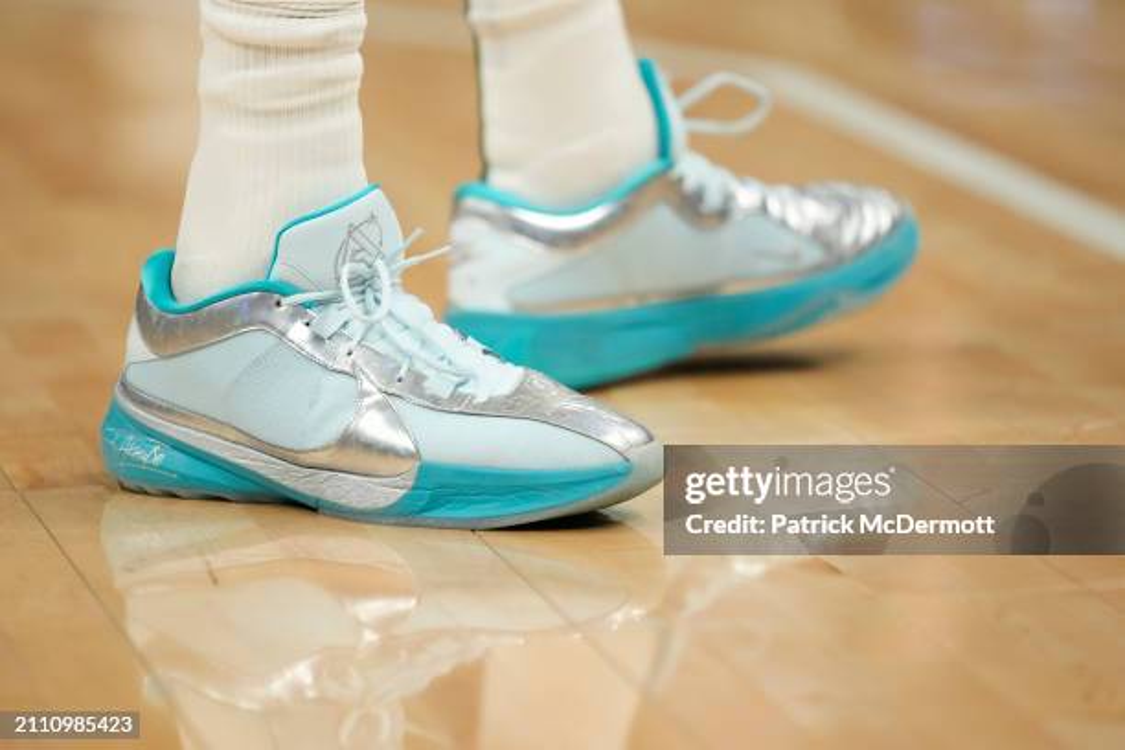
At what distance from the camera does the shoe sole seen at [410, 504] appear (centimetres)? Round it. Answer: approximately 180cm
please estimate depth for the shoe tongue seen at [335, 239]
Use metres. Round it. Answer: approximately 1.81m
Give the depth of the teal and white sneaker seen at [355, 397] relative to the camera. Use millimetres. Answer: approximately 1796mm
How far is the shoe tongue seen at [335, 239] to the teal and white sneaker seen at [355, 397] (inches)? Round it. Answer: approximately 4in
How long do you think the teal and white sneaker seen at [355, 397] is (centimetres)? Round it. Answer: approximately 31cm
